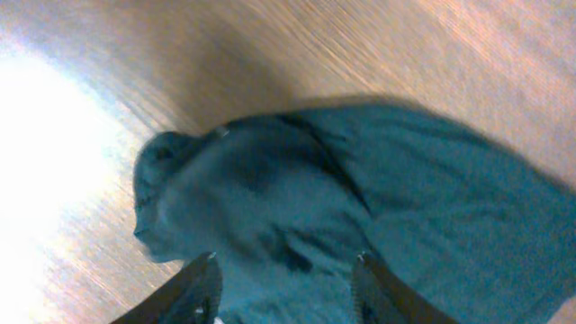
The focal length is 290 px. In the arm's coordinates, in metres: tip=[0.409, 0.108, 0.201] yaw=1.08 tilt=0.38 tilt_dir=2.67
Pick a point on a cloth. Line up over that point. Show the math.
Cloth: pixel (302, 188)
Where the gripper would land: (288, 186)
Error right in the picture ≈ 0.015 m
Error up in the picture ≈ -0.003 m
Picture right, in the arm's axes = (cos(yaw), sin(yaw)) = (cos(1.08), sin(1.08)) = (0.471, 0.882)
Picture up, in the arm's axes = (-sin(yaw), cos(yaw)) = (-0.882, 0.471)
Move = error right × picture right + error up × picture up = 0.015 × (0.471, 0.882) + (-0.003) × (-0.882, 0.471) = (0.010, 0.012) m
Goal = tip + move = (0.409, 0.108) + (0.010, 0.012) = (0.419, 0.120) m
Length of the move = √(0.010² + 0.012²) = 0.016 m
Lined up to begin with (within 0.02 m)? 0.016 < 0.02, so yes
